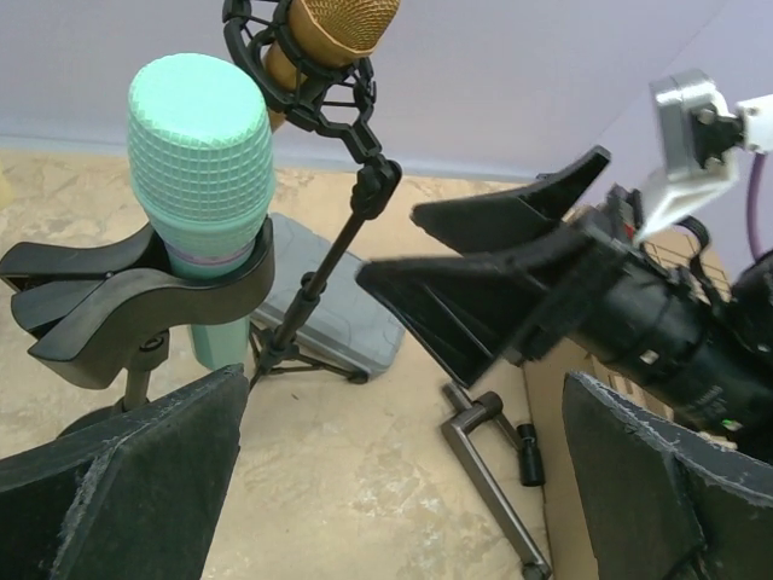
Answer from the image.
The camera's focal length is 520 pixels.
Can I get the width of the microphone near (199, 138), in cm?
Approx. 4.1 cm.

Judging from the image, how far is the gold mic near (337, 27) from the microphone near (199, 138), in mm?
Approx. 148 mm.

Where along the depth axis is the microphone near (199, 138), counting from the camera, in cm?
Approx. 13.9 cm.

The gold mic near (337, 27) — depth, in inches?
Approx. 10.0 in.

